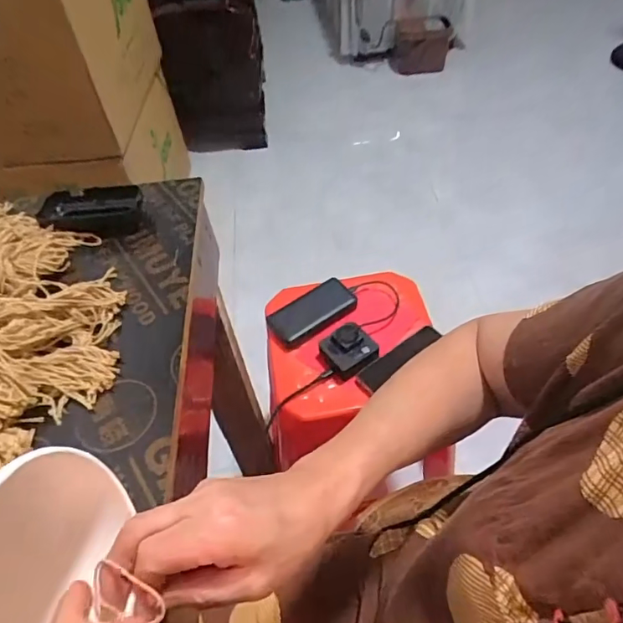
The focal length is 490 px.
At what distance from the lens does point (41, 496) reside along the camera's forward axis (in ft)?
0.92

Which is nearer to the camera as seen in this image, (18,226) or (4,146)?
(18,226)

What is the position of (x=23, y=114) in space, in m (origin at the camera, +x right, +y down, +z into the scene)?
(-0.650, -0.444, 1.107)

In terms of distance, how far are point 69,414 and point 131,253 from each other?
0.19m

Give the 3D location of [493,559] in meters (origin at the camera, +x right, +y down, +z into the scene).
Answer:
(0.105, 0.143, 0.282)

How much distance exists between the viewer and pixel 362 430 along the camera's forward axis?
14.39 inches

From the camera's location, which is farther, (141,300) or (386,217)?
(386,217)

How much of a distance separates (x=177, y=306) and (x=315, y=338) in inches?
16.34

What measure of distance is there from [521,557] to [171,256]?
0.40 meters

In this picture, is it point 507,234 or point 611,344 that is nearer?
point 611,344

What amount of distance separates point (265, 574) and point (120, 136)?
1.66 meters

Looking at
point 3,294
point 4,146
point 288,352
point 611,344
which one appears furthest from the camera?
point 4,146

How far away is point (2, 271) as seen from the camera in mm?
442

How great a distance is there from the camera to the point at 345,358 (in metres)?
0.80

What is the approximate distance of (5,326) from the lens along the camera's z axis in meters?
0.40

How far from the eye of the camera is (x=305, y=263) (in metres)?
1.84

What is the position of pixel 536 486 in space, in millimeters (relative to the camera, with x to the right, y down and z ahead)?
(127, 99, 278)

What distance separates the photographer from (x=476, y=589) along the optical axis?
28.7 cm

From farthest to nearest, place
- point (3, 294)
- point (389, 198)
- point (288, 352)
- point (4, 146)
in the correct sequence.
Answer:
1. point (389, 198)
2. point (4, 146)
3. point (288, 352)
4. point (3, 294)

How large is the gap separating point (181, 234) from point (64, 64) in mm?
704

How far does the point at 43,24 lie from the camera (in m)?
0.91

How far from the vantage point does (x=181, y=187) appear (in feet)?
1.88

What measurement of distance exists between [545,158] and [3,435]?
2140mm
